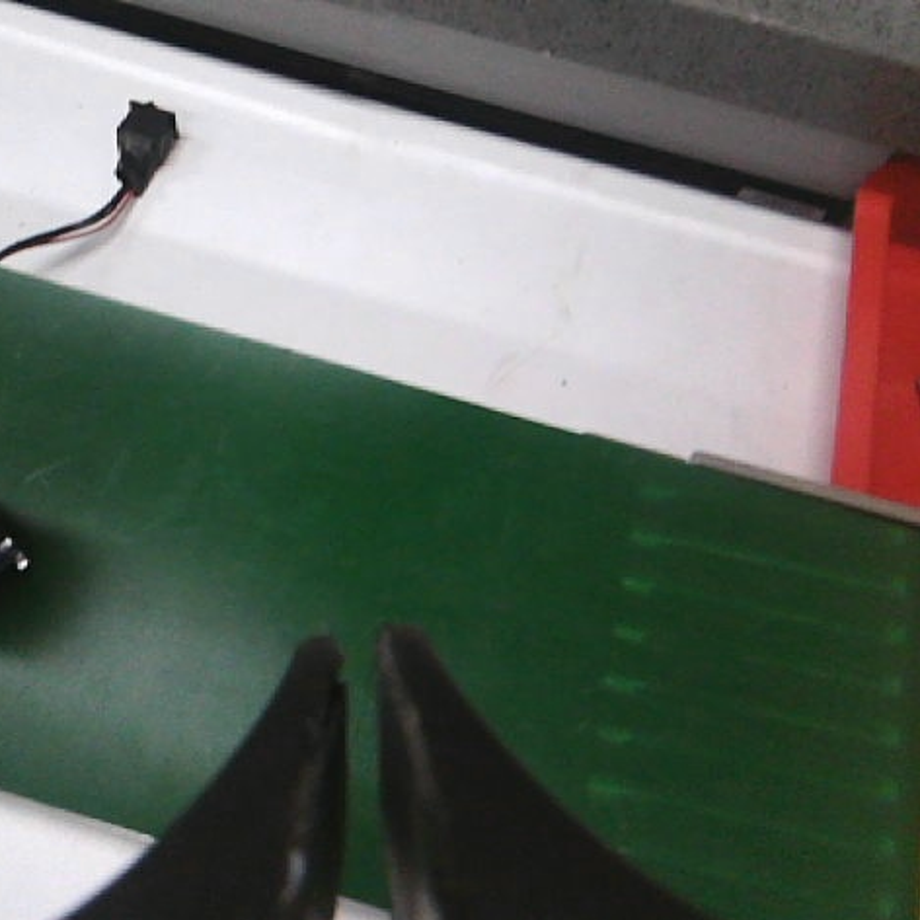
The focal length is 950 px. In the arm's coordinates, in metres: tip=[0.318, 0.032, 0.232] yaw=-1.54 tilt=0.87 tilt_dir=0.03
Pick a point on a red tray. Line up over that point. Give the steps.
Red tray: at (907, 390)
Going straight down, the gripper lands at: (373, 707)
Gap right in the image ≈ 0.215 m
Gap up in the image ≈ 0.171 m
Image right, in the arm's axes = (cos(yaw), sin(yaw)) = (cos(-1.54), sin(-1.54)) = (0.031, -1.000)
Image up, in the arm's axes = (-sin(yaw), cos(yaw)) = (1.000, 0.031)
Move = gap right * image right + gap up * image up = 0.215 * (0.031, -1.000) + 0.171 * (1.000, 0.031) = (0.178, -0.210) m
Target = tip + move = (0.318, 0.032) + (0.178, -0.210) = (0.496, -0.178) m
Length of the move = sqrt(0.178^2 + (-0.210)^2) = 0.275 m
Lined up before moving (within 0.02 m)? 0.275 >= 0.02, so no
